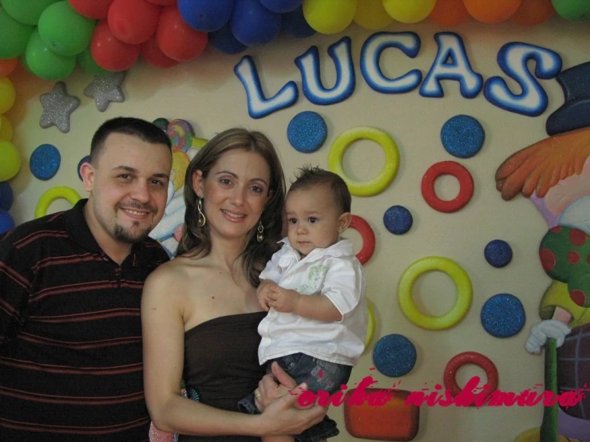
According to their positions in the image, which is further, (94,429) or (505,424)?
(505,424)

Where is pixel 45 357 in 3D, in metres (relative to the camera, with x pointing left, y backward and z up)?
(0.68, -1.64, -0.38)

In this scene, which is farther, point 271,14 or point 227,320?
point 271,14

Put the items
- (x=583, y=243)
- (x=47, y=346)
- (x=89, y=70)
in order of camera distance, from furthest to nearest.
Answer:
1. (x=89, y=70)
2. (x=583, y=243)
3. (x=47, y=346)

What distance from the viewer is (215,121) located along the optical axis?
3.18 m

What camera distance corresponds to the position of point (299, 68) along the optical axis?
9.73 ft

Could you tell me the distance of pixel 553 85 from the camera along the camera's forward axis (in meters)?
2.66

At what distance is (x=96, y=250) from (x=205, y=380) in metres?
0.49

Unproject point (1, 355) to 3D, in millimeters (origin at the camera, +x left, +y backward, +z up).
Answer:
(800, -1629, -367)

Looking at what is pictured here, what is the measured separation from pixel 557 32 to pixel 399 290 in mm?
1358

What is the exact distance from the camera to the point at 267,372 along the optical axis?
5.39ft

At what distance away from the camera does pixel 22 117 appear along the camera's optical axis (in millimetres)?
3611

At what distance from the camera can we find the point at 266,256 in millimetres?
1931

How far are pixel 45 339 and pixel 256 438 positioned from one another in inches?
25.3

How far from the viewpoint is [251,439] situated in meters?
1.65

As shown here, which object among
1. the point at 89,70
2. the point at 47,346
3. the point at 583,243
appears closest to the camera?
the point at 47,346

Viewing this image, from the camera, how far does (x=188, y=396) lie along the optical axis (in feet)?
5.61

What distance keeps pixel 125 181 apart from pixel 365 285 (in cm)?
76

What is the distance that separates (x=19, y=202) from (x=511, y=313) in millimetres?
2802

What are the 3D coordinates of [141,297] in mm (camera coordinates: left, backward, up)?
(448, -1744, -225)

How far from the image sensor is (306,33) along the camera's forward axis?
2.81 meters

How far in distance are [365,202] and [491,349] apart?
88 cm

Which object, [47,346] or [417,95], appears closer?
[47,346]
